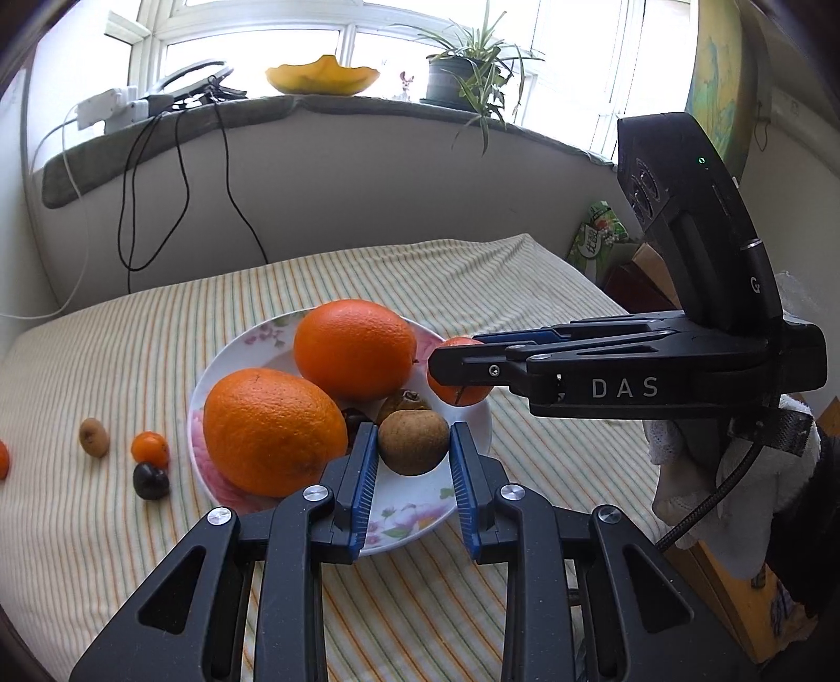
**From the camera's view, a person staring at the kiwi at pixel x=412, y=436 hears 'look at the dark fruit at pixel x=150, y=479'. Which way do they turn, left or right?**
Left

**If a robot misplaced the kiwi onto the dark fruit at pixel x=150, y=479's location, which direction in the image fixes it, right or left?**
Right

